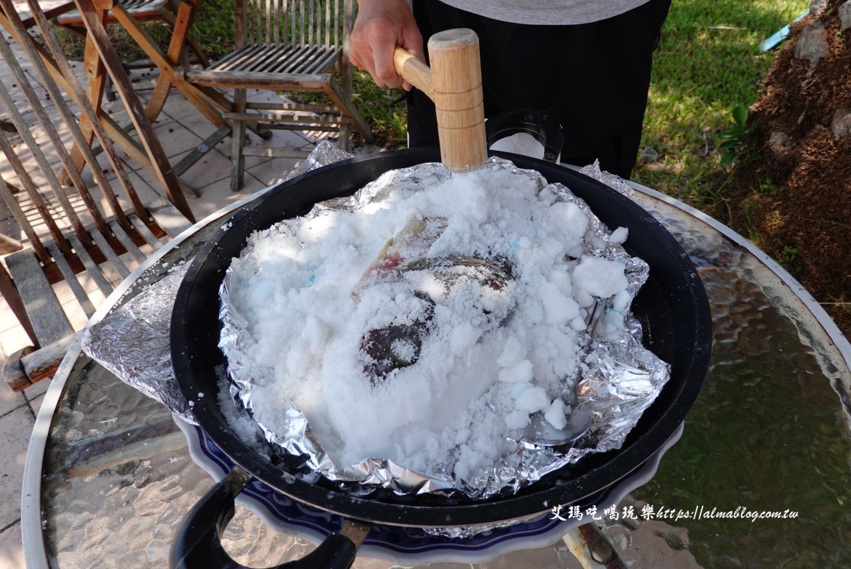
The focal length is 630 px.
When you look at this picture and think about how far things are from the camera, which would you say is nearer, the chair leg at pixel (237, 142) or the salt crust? salt crust
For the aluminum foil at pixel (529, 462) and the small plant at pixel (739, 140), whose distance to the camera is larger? small plant
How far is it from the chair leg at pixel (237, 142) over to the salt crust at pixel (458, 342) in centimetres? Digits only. 93.1
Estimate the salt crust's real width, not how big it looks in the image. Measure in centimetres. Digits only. 27.4
